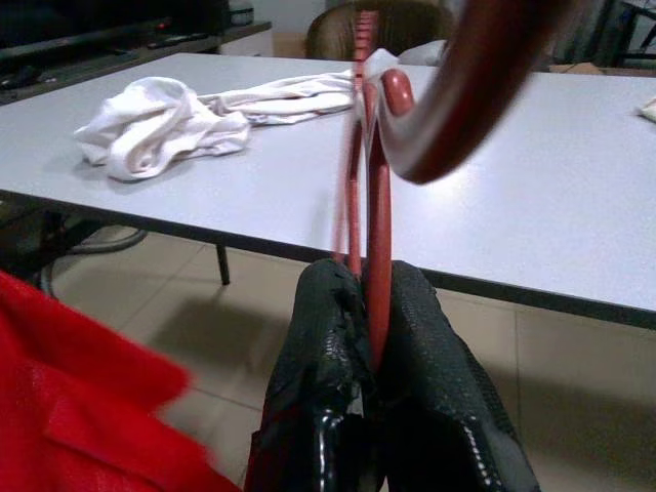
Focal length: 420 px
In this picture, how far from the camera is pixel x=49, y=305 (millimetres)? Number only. 277
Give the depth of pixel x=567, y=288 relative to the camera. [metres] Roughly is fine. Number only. 0.27
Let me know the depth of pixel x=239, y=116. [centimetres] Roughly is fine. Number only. 48
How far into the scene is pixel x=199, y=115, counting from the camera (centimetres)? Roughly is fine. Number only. 47
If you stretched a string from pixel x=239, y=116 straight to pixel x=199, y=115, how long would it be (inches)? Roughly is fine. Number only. 2
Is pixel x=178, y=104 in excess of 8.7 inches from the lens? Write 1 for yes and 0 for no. 1
